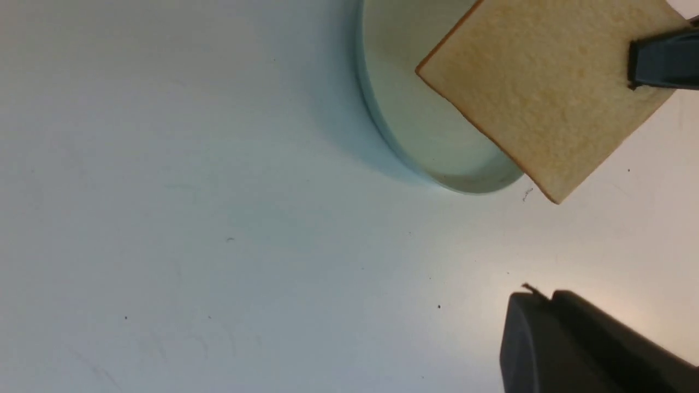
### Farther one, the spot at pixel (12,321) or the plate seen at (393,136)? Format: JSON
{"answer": "plate seen at (393,136)"}

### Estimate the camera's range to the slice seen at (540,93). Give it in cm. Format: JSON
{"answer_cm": 26.3}

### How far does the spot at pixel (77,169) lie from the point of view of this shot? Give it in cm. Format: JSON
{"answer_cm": 21.0}

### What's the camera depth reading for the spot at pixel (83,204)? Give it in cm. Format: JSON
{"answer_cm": 21.1}

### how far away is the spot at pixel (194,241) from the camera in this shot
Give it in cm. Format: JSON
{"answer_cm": 23.6}

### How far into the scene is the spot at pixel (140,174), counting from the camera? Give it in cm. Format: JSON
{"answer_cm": 22.4}

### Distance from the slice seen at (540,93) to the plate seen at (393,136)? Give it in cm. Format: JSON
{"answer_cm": 8.3}

